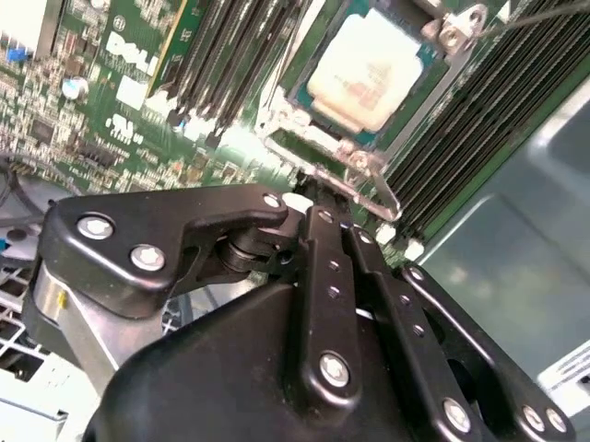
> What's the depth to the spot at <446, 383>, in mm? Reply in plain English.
From where the picture was taken, the spot at <446, 383> is about 74 millimetres away.
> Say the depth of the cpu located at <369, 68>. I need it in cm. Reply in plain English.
In camera coordinates, the cpu located at <369, 68> has a depth of 16.9 centimetres.
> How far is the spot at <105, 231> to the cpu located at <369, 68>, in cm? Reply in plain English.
The straight-line distance between the spot at <105, 231> and the cpu located at <369, 68> is 14.1 centimetres.
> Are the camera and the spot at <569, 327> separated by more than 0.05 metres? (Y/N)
Y
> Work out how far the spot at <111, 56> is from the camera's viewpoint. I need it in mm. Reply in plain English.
The depth of the spot at <111, 56> is 179 millimetres.
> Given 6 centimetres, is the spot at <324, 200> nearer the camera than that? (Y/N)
N
